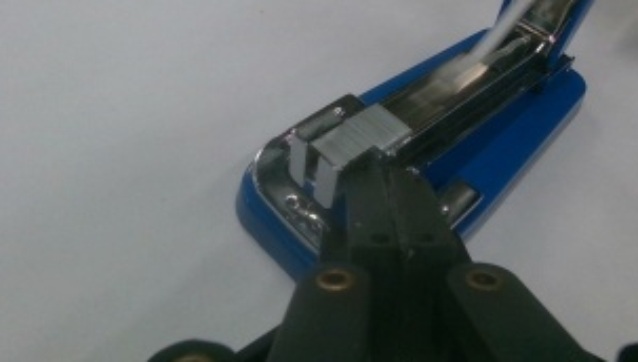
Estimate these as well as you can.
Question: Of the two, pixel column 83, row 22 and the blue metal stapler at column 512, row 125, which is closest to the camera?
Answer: The blue metal stapler at column 512, row 125 is closest.

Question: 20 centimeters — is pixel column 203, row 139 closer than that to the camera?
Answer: Yep

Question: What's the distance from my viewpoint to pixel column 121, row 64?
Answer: Close to 17.0 centimeters.

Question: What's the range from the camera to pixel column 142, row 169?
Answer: It's 14.2 centimeters away.

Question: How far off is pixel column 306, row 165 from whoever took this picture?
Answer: Around 9.1 centimeters.

